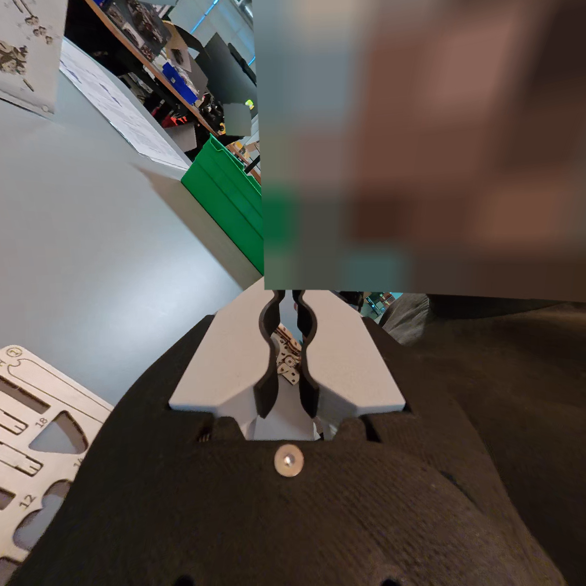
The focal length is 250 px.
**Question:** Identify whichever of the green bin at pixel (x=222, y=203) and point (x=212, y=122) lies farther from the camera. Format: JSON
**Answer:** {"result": "point (x=212, y=122)"}

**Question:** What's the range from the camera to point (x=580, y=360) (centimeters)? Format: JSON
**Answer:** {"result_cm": 18.7}

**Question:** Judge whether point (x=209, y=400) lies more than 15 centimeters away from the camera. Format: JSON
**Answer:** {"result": false}

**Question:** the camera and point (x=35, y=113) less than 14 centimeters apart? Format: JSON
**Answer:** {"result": false}

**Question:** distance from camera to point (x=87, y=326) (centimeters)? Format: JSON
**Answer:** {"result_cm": 14.3}

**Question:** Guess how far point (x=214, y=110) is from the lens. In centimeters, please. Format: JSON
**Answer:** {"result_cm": 314.7}

